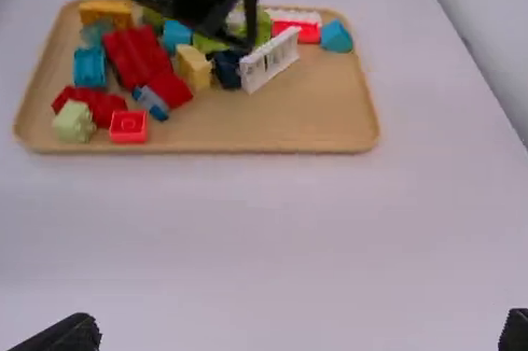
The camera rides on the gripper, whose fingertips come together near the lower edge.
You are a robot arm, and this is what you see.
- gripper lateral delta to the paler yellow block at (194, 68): left by 0.119 m
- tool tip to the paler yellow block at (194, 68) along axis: 0.402 m
